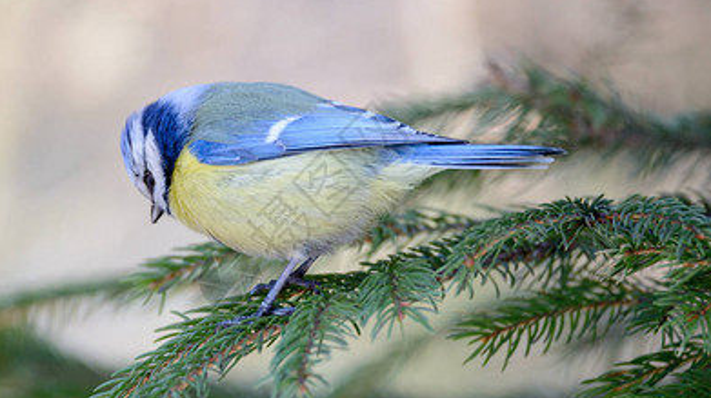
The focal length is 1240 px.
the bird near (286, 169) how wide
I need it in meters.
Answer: Somewhere near 0.057 m.
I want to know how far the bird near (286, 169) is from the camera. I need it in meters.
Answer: It's roughly 0.307 m from the lens.
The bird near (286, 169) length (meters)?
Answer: around 0.108 m
